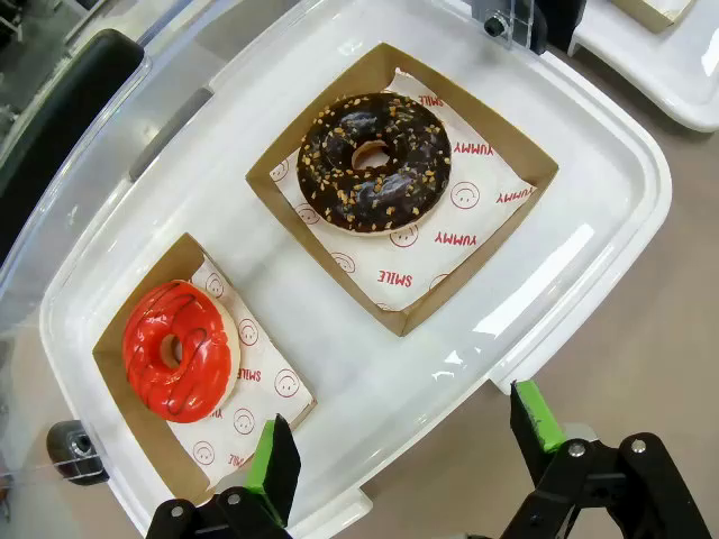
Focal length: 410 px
What is the Euclidean distance between the spot at <628, 389> and the spot at <357, 335> in inches?
about 7.2 in
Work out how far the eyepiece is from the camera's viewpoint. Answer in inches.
I don't see the eyepiece anywhere in the frame.
